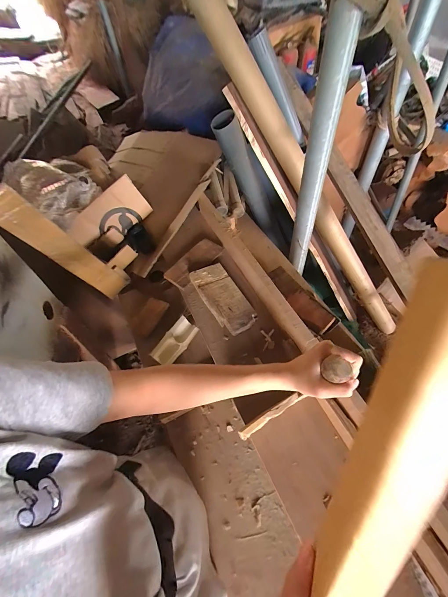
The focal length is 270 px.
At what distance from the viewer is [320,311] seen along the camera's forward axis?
28.13 inches

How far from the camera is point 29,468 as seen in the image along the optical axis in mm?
192

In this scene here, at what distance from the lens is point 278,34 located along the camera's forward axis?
6.055 ft

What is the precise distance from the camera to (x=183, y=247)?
89.3 centimetres

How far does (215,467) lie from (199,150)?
3.206ft

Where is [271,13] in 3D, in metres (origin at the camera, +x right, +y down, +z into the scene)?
(0.311, -1.877, 1.744)

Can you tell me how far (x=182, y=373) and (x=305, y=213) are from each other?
63.9 centimetres

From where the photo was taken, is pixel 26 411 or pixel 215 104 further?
pixel 215 104

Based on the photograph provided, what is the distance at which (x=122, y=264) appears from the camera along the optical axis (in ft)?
2.666

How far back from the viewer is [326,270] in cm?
117.3

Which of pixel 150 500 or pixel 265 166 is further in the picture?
pixel 265 166

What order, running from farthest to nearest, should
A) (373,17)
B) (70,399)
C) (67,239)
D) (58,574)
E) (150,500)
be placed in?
(67,239) → (373,17) → (150,500) → (70,399) → (58,574)

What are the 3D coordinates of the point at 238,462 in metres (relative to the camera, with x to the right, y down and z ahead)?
(0.032, 0.360, 0.584)

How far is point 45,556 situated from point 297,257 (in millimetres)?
920

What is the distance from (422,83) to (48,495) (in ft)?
2.634

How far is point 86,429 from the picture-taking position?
26.6cm

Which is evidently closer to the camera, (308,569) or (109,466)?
(308,569)

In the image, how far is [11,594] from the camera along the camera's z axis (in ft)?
0.469

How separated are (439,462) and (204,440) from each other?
0.581 m

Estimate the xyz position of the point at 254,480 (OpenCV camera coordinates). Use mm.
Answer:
(66, 388, 563)

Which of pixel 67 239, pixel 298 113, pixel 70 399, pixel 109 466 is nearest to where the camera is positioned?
pixel 70 399

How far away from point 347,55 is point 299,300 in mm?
524

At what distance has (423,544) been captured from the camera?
15.66 inches
